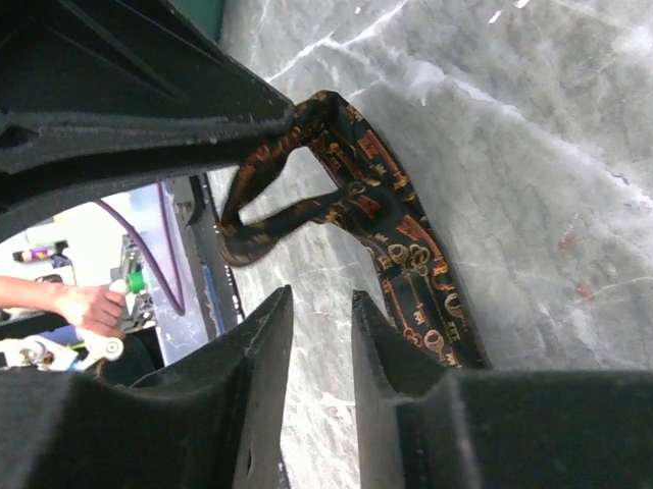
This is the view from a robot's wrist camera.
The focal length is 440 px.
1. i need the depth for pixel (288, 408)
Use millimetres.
319
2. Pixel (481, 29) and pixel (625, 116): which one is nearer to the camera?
pixel (625, 116)
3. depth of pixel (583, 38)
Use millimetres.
102
